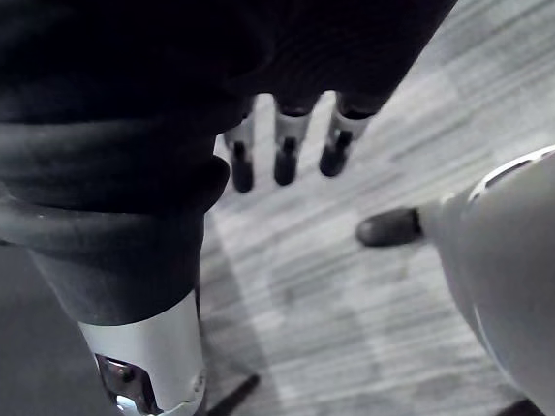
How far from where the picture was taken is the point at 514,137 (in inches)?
19.35

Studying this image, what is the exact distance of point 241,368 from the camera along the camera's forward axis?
661 millimetres

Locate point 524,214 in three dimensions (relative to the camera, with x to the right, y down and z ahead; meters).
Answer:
(0.125, 0.003, 0.156)

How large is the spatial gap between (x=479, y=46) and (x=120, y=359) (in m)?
0.655

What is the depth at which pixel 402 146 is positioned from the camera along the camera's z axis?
550 mm

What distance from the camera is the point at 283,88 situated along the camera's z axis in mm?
79

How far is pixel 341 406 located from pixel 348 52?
2.190 feet

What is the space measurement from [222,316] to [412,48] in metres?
0.692

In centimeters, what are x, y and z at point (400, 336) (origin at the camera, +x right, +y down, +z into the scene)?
(22.2, 23.2, 54.1)

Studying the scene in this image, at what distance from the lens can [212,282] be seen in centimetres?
69.8

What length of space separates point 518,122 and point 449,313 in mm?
330

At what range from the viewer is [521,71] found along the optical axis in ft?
1.612

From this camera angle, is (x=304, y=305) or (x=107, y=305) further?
(x=304, y=305)

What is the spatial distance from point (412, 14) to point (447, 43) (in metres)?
0.588

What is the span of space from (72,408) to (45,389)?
36mm

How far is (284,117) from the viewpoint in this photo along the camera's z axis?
0.416ft

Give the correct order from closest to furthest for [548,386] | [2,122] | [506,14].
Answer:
[2,122] < [548,386] < [506,14]

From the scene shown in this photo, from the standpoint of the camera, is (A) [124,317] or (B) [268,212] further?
(B) [268,212]

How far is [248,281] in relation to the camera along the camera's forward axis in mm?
662

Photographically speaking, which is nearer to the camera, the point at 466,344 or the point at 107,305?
the point at 107,305

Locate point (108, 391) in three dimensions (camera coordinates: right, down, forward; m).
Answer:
(-0.041, 0.045, 0.069)

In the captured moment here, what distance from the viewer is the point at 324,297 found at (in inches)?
23.42

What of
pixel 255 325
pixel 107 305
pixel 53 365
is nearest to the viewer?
pixel 107 305
